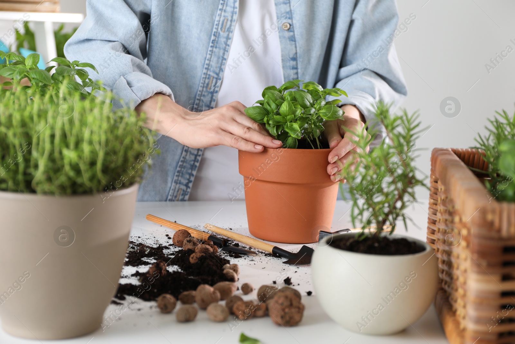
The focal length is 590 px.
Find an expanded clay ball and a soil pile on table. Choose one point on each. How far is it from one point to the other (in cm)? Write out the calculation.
Expanded clay ball: pixel (285, 309), depth ≈ 58.9 cm
Soil pile on table: pixel (169, 278), depth ≈ 66.9 cm
Offset across the image ≈ 13.0 cm
Depth offset = 66.9 − 58.9 = 8.0 cm
Total distance = √(offset across the image² + depth offset²) = √(13.0² + 8.0²) = 15.3 cm
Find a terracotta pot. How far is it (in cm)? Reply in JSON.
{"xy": [288, 193], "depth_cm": 82.2}
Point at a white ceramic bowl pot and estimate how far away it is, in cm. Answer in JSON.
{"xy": [374, 287], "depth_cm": 54.8}
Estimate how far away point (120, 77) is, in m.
0.992
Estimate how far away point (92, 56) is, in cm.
103.8
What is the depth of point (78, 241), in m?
0.524
